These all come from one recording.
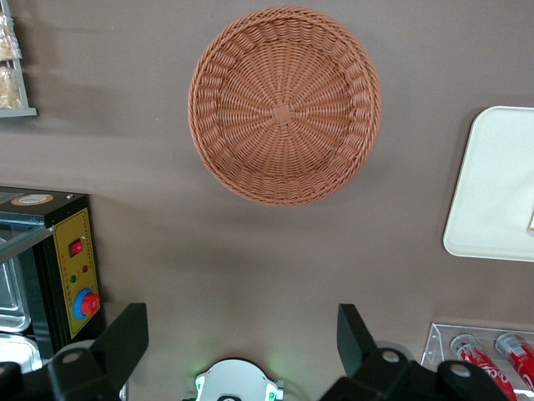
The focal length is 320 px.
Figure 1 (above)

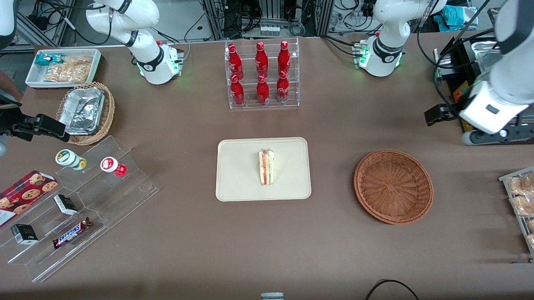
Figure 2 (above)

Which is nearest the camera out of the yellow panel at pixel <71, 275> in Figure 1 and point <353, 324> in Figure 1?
point <353, 324> in Figure 1
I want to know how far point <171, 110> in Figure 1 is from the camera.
55.5 centimetres
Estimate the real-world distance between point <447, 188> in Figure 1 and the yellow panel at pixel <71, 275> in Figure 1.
68.6 centimetres
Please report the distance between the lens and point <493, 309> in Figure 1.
63.4 centimetres
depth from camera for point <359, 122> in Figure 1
50.6 centimetres
